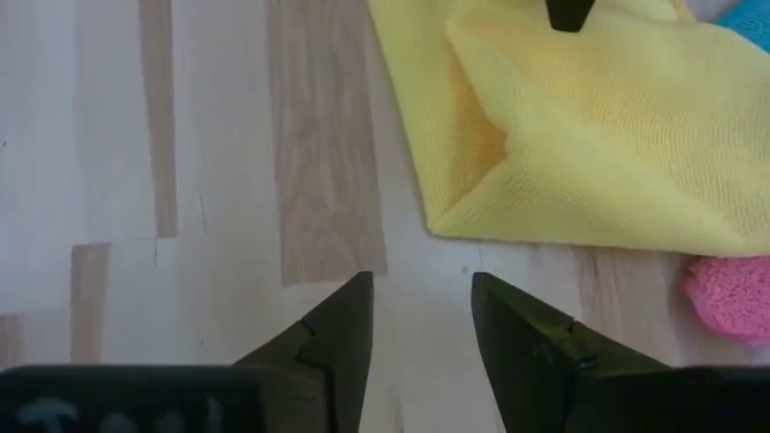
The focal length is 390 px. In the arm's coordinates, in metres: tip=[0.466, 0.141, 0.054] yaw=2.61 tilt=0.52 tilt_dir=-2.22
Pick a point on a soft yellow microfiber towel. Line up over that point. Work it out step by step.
Soft yellow microfiber towel: pixel (590, 132)
Where the gripper would land: (399, 282)
Offset right in the image ≈ 0.080 m
Offset up in the image ≈ 0.065 m
Image right, in the arm's axes = (cos(yaw), sin(yaw)) = (cos(2.61), sin(2.61)) = (-0.862, 0.507)
Image up, in the arm's axes = (-sin(yaw), cos(yaw)) = (-0.507, -0.862)
Move = offset right · image right + offset up · image up = 0.080 · (-0.862, 0.507) + 0.065 · (-0.507, -0.862) = (-0.102, -0.015) m
Target = tip + move = (0.466, 0.141) + (-0.102, -0.015) = (0.364, 0.126) m
Distance to move = √((-0.102)² + (-0.015)²) = 0.103 m
Lined up already (within 0.02 m)? 0.103 ≥ 0.02, so no
